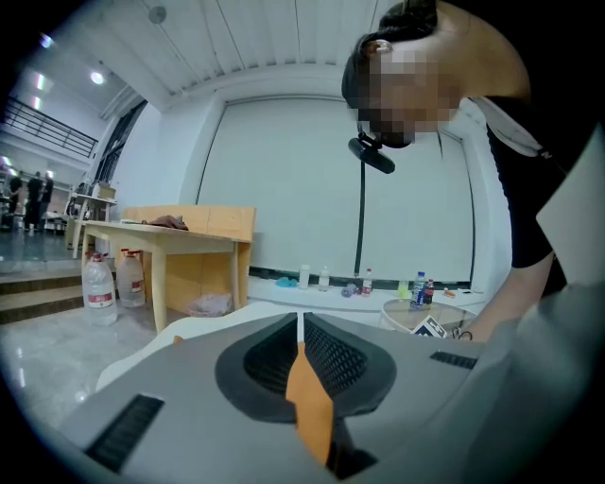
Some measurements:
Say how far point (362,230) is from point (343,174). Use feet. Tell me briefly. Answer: roughly 1.9 feet
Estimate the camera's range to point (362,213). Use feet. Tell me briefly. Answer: 4.1 feet or so.
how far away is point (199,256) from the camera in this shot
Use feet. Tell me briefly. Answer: 3.4 feet, roughly.
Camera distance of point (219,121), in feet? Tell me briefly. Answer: Roughly 4.5 feet.
